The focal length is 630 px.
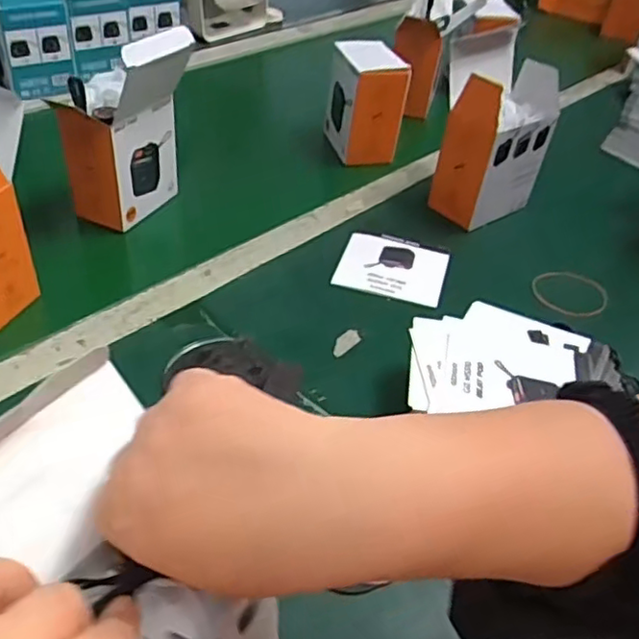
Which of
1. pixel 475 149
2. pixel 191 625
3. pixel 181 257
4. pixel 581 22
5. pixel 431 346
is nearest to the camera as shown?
pixel 191 625

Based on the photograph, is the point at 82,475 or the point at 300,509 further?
the point at 82,475

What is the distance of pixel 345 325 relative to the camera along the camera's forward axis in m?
0.555

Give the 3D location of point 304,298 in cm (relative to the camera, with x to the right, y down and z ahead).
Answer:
(-1.4, -1.9, 58.2)

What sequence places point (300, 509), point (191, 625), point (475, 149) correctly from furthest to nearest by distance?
1. point (475, 149)
2. point (191, 625)
3. point (300, 509)

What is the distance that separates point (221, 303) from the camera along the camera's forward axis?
55.8cm

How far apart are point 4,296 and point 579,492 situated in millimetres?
455

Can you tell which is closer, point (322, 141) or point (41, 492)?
point (41, 492)

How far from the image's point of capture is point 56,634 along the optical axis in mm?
185

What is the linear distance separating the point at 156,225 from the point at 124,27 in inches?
14.16

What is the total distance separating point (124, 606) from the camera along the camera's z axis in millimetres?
238

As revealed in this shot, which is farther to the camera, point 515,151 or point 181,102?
point 181,102

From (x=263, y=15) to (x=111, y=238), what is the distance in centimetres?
66.7

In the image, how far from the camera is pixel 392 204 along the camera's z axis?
0.713m

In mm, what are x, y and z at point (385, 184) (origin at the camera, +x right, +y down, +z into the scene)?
(76, -157, 757)

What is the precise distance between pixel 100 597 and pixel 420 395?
0.247 m

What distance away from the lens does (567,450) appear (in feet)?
0.701

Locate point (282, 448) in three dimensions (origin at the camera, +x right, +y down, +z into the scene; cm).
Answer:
(-1.2, 4.3, 20.7)

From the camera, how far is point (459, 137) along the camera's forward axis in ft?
2.182

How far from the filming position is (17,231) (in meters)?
0.500

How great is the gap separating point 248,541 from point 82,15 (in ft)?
2.752

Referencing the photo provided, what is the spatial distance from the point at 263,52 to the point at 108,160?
2.317 feet

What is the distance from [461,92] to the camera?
2.119ft
